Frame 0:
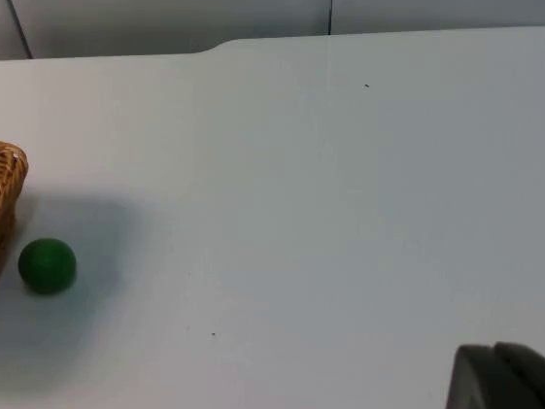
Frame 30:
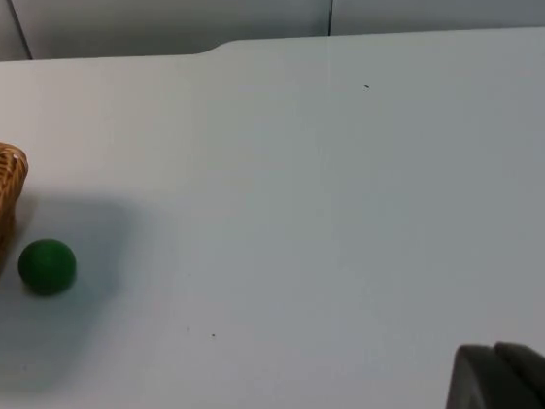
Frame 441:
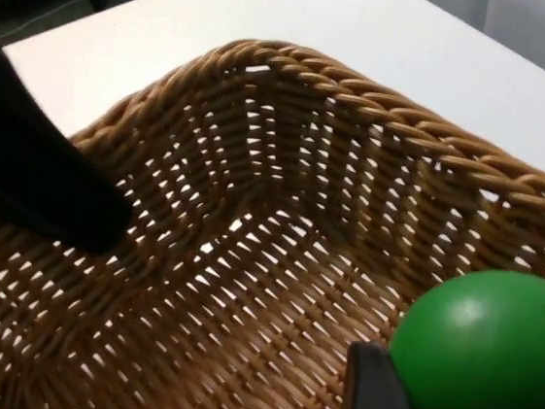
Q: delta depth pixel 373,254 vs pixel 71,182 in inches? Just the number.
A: 3.7
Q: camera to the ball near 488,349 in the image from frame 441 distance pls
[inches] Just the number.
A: 3.9
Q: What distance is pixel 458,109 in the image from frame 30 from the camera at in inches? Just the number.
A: 26.1
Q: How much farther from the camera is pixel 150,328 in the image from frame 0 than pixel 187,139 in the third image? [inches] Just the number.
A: 7.3
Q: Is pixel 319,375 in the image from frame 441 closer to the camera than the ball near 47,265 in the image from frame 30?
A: yes
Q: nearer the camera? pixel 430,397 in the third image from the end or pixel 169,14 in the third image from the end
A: pixel 430,397 in the third image from the end
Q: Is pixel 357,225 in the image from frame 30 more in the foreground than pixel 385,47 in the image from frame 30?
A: yes
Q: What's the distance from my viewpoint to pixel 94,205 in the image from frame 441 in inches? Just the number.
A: 8.5
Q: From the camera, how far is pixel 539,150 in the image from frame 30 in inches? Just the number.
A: 24.0
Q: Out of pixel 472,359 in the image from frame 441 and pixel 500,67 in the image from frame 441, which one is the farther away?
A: pixel 500,67 in the image from frame 441
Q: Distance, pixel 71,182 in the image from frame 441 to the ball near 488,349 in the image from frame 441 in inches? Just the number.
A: 6.1
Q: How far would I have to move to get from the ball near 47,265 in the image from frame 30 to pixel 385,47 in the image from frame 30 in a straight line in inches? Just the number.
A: 19.6
